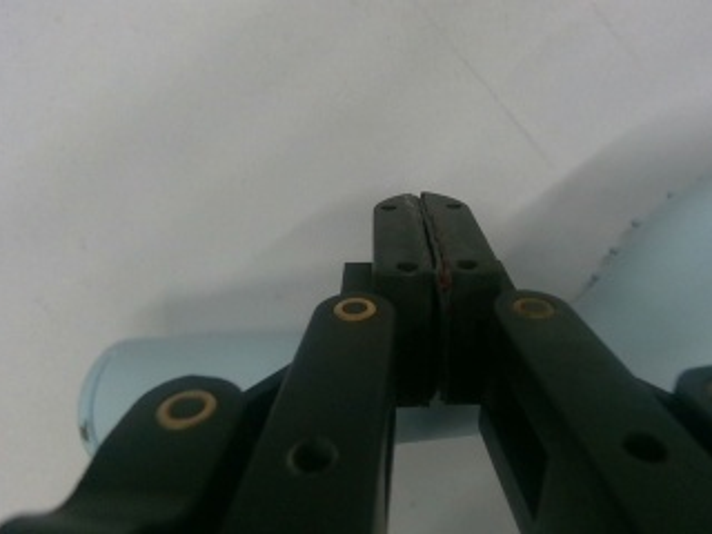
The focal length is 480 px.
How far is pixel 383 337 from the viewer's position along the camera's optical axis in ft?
0.231

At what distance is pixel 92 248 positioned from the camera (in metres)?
0.135

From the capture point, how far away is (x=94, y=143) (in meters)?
0.132

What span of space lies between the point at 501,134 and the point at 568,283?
0.039 meters

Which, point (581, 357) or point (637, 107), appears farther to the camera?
point (637, 107)

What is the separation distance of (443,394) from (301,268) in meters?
0.054

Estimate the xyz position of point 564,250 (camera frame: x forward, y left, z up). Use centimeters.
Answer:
(11.1, -4.9, 0.4)

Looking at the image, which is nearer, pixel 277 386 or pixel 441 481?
pixel 277 386

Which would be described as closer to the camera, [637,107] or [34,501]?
[637,107]

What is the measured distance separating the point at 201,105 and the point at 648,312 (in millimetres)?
121

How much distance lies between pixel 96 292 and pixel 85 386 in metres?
0.026

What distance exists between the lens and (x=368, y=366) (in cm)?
6.4

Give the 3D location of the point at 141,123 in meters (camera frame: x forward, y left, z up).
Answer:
(0.129, 0.055, 0.037)

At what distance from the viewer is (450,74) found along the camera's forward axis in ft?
0.369

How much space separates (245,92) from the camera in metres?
0.123

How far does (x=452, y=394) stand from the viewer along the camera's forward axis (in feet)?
0.276

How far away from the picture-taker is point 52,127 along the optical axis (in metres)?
0.134

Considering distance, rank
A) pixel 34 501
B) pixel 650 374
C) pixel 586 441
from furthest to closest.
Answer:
pixel 34 501 → pixel 650 374 → pixel 586 441

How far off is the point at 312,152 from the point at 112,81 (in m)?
0.057

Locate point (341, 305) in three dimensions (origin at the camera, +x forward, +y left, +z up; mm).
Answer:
(79, 2, -6)

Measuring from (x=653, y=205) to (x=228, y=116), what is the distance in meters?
0.105

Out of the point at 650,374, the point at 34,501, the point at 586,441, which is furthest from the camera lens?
the point at 34,501

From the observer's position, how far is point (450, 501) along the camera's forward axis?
0.122 metres
